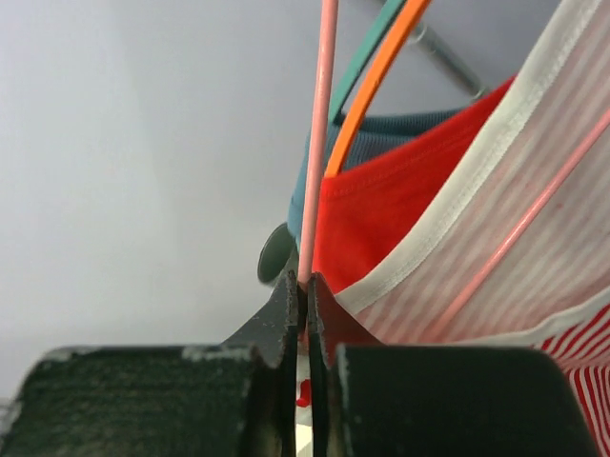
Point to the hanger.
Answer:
(319, 143)

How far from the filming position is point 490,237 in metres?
0.166

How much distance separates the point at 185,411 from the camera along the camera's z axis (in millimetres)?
31

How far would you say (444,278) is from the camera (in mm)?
170

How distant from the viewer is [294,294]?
0.116m

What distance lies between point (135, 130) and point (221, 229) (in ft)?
0.652

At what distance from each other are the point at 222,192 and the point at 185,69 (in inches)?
7.23

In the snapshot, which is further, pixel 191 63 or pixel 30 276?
pixel 30 276

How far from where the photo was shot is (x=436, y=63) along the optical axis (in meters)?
0.526

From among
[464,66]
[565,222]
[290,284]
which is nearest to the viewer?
[290,284]

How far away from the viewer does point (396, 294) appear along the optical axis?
0.166 m

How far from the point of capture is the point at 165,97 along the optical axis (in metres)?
0.499

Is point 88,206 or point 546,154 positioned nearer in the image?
point 546,154

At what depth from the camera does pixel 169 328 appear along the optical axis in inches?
28.69

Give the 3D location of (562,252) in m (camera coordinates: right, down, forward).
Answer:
(0.126, 0.010, 0.184)

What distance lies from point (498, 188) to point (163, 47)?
0.463 metres

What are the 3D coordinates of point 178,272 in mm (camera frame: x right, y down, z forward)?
(-230, 71, 659)

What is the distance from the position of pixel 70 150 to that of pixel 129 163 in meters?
0.078
